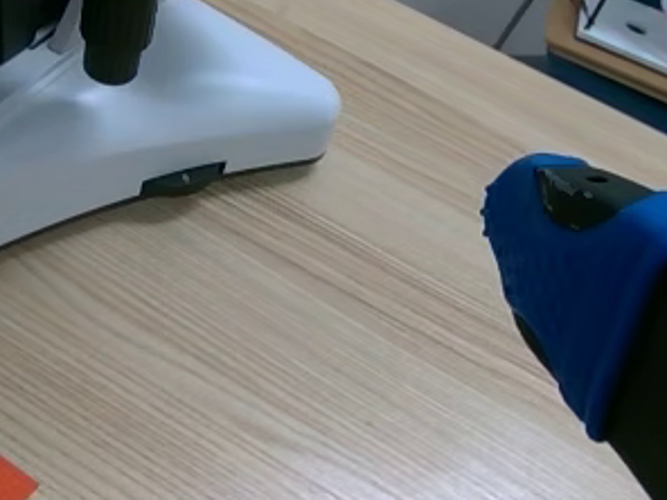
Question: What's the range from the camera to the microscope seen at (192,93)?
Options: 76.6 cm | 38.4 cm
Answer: 38.4 cm

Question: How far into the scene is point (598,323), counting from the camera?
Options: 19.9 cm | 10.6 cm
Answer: 10.6 cm

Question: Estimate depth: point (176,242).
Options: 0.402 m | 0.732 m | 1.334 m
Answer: 0.402 m

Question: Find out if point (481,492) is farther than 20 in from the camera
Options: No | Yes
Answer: No

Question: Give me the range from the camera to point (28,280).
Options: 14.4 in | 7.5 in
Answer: 14.4 in

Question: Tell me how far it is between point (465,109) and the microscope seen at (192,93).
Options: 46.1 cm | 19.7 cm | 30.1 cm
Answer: 19.7 cm

